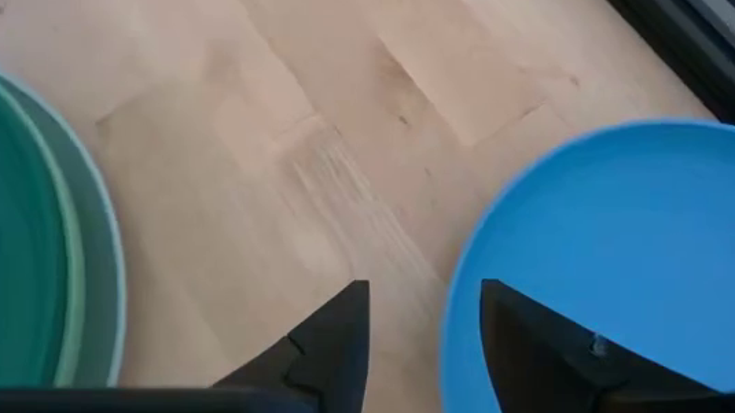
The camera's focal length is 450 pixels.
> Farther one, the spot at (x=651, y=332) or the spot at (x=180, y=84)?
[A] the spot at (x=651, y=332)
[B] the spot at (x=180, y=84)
B
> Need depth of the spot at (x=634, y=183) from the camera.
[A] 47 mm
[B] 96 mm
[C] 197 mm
C
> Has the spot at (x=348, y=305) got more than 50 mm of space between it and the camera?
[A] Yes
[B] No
A
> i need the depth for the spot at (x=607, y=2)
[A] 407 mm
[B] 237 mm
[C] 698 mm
B
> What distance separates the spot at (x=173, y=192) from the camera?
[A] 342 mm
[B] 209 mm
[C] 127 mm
B
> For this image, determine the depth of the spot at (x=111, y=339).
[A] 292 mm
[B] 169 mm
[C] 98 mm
B
